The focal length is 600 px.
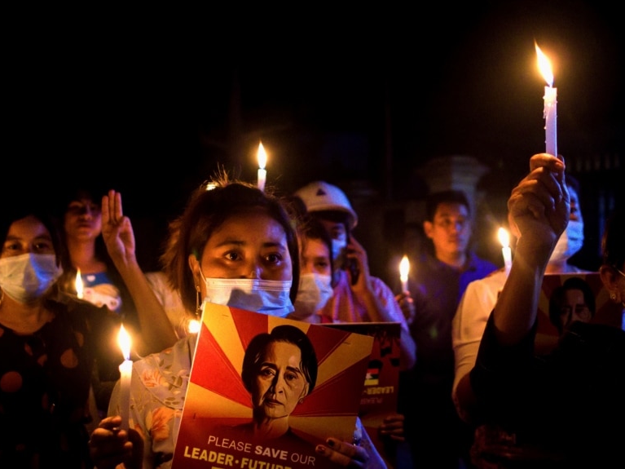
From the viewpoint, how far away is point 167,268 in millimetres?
3134

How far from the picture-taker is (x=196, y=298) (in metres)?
2.78

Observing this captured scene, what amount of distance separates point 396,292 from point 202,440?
476 cm

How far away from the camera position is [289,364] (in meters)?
1.97

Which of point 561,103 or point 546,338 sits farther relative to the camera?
point 561,103

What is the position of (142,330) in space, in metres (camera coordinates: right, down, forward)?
(-1.02, 0.58, 3.61)

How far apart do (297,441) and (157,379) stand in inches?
27.5

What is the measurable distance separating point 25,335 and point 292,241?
1.80 meters

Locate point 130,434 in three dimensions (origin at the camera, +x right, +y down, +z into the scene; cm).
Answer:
(-63, 70, 209)

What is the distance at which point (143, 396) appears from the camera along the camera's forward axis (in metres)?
2.29

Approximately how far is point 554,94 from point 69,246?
415 cm

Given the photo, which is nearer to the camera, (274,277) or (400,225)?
(274,277)

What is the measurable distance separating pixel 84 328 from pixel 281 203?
158 cm

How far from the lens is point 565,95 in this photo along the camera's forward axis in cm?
1073

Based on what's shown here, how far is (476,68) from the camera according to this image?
1233 centimetres

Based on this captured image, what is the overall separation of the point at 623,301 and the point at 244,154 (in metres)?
11.0

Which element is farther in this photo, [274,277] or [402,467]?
[402,467]

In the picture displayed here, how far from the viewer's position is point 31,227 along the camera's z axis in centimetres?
372

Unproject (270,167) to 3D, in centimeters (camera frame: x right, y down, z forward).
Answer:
(-102, -165, 1477)

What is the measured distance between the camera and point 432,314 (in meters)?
5.51

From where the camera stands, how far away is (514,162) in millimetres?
11255

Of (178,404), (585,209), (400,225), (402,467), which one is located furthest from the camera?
(400,225)

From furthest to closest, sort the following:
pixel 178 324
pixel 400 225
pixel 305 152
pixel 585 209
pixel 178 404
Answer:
pixel 305 152
pixel 400 225
pixel 585 209
pixel 178 324
pixel 178 404
